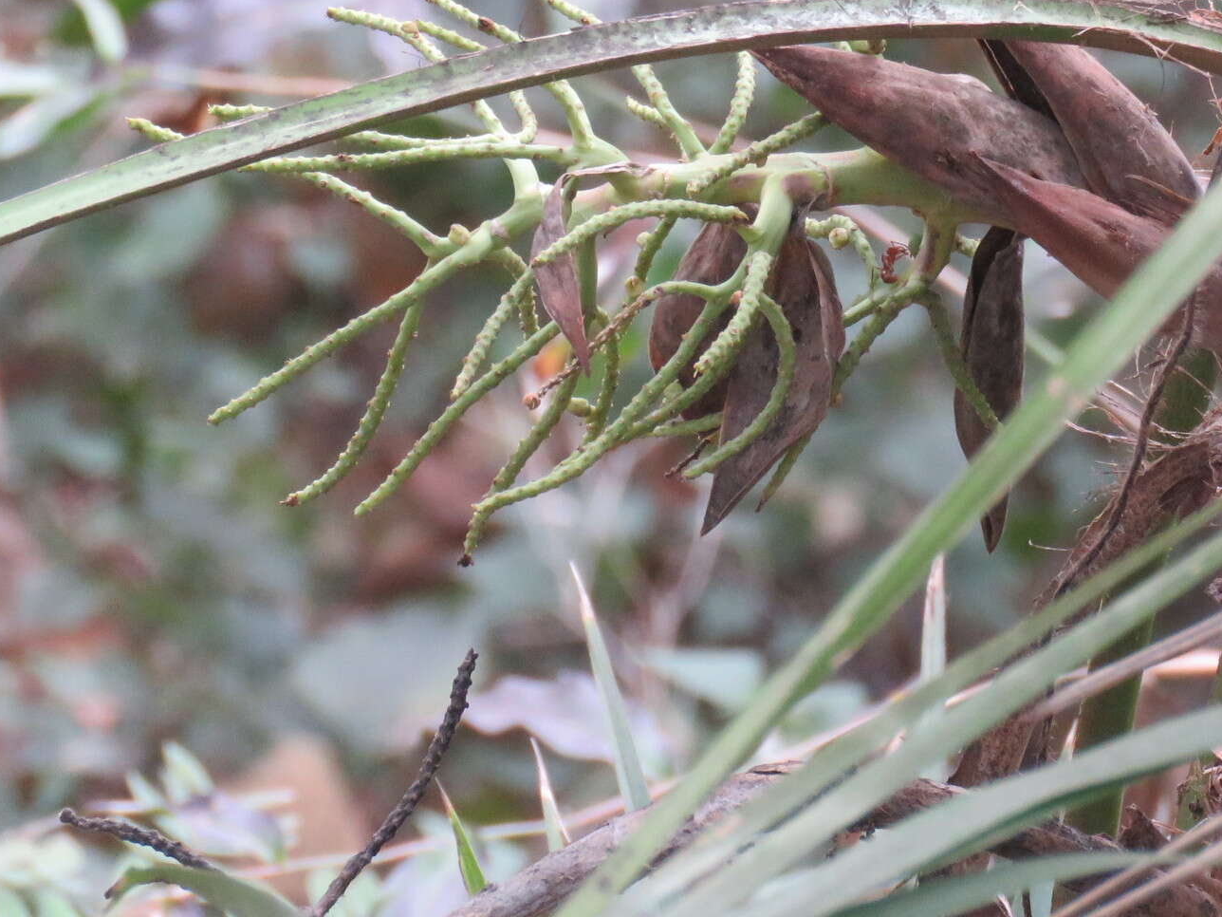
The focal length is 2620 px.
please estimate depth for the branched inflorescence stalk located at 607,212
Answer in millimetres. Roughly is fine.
899
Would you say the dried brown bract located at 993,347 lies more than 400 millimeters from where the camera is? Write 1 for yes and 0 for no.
1
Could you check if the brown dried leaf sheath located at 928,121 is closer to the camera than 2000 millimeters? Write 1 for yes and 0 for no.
1
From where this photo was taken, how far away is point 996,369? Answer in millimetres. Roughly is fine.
969
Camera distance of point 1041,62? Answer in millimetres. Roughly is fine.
930
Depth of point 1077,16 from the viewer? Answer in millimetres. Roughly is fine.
926
